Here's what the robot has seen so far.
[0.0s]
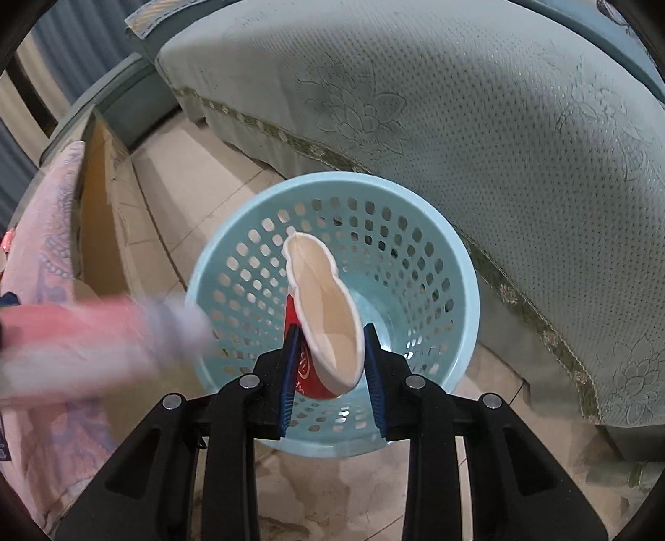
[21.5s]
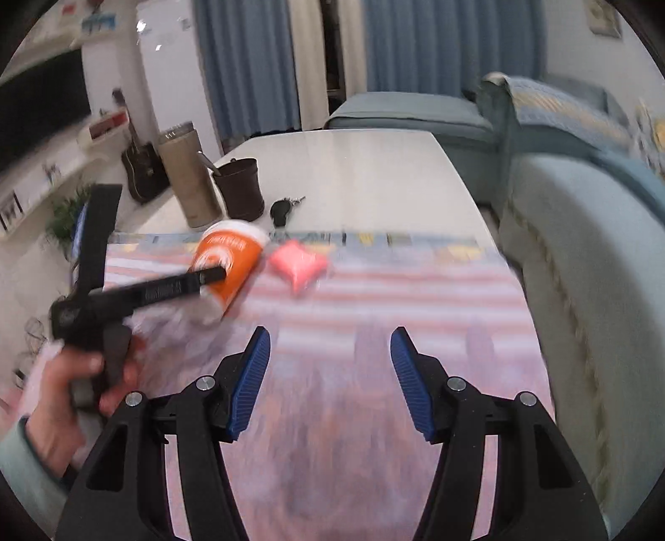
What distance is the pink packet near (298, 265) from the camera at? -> About 277 millimetres.
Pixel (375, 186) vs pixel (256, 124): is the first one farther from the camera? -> Nope.
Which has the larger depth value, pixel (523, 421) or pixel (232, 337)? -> Pixel (232, 337).
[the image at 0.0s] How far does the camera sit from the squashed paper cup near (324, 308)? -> About 117 millimetres.
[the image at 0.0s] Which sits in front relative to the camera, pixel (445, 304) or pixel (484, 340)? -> Pixel (445, 304).
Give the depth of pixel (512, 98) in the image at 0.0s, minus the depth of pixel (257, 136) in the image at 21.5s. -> -1955 millimetres.
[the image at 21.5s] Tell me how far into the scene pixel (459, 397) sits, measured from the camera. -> About 73 millimetres.
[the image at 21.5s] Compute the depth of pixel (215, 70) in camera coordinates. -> About 1554 millimetres.
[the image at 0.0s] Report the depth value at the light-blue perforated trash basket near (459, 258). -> About 218 millimetres.
